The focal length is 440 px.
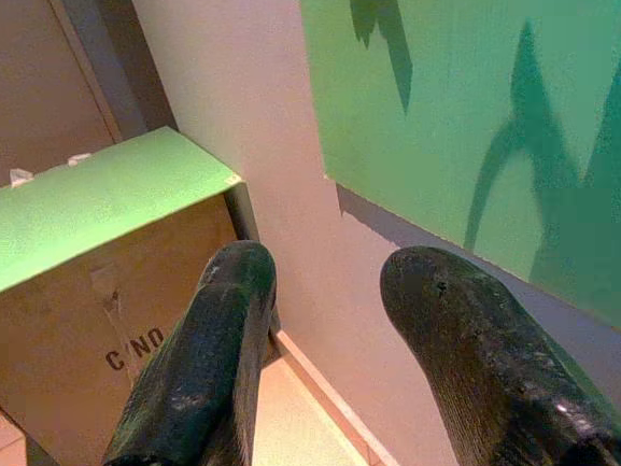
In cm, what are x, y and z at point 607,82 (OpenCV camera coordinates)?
(12.7, -6.4, 18.8)

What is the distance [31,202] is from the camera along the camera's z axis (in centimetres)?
85.7

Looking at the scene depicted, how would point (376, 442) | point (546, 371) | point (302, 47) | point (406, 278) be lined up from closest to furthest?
point (546, 371) → point (406, 278) → point (302, 47) → point (376, 442)

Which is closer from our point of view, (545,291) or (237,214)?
(545,291)

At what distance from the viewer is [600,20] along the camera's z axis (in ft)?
0.596

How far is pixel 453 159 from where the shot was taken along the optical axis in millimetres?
284

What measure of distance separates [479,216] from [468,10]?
12.2 cm

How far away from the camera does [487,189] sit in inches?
10.63

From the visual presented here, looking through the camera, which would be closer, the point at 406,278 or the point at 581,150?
the point at 406,278

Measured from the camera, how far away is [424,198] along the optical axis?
0.326 meters

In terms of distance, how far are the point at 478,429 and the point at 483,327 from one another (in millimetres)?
17

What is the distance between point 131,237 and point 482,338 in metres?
0.718

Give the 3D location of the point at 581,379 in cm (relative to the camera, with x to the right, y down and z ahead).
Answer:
(3.7, 2.0, 6.0)

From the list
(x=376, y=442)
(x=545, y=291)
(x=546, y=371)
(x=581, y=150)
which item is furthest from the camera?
(x=376, y=442)

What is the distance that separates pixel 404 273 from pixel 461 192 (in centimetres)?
21.4

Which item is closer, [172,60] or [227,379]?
[227,379]

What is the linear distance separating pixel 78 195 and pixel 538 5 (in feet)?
2.790

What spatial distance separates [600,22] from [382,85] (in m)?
0.151

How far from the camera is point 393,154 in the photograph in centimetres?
33.9

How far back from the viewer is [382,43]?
11.72 inches

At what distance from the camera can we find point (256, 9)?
0.456 metres

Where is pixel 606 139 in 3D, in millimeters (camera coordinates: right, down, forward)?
(133, -42, 198)

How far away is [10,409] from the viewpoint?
2.461 feet
